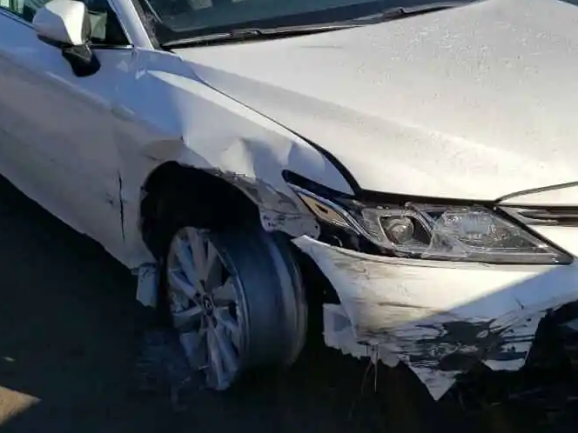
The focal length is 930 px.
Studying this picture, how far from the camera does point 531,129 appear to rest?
2.52 m

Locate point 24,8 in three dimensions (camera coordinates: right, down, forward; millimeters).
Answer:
(-1076, -851, 3806)

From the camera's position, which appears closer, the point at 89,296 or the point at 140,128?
the point at 140,128

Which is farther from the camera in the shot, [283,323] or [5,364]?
[5,364]

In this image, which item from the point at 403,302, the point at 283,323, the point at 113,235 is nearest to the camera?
the point at 403,302

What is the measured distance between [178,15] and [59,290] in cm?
138

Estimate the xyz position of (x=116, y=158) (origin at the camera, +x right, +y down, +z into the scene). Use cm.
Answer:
(-59, -20, 319)

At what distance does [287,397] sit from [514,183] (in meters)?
1.16

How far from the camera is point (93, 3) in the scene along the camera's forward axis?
334cm

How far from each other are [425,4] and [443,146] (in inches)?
51.6

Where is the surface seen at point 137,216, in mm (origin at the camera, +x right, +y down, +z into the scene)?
(-515, 1, 3198)

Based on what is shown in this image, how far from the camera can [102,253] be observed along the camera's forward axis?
430 centimetres

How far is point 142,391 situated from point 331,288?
3.28 ft

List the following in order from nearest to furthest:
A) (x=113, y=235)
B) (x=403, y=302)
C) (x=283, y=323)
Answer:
1. (x=403, y=302)
2. (x=283, y=323)
3. (x=113, y=235)

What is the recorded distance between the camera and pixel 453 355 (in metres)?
2.36

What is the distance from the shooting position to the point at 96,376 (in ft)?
10.9

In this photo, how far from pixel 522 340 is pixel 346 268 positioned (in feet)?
1.59

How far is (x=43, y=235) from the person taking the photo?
4549 millimetres

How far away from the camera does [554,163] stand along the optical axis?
240 cm

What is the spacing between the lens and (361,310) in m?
2.38

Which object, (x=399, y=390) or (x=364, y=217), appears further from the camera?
(x=399, y=390)

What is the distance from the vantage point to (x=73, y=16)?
3.09 m

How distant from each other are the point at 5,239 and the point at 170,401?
176cm
